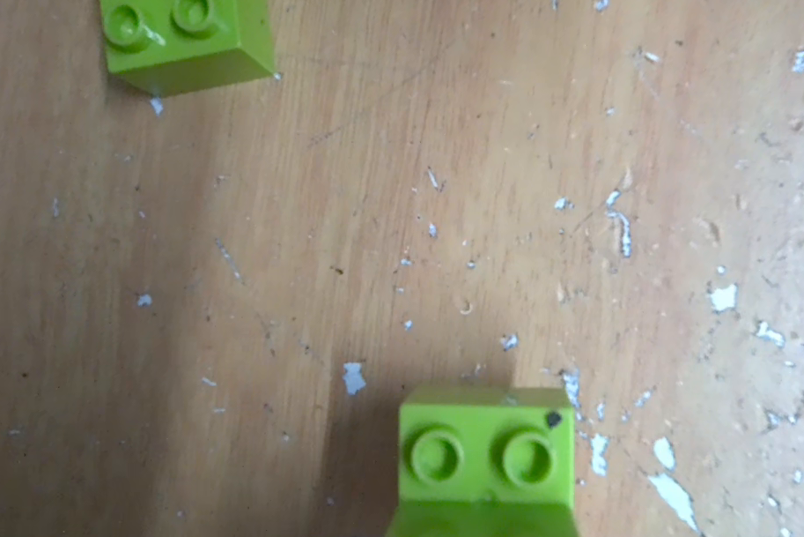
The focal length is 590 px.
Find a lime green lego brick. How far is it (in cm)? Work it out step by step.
Location: (482, 441)
Opposite edges: (399, 444), (572, 448)
Size in the image = √((572 - 399)² + (448 - 444)²) = 173 px
Real size ≈ 2.8 cm
Depth = focal length × real size / size in the image = 590 × 2.8 / 173 = 9.5 cm
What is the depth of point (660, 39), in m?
0.14
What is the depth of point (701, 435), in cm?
13.9
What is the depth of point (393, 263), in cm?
14.4
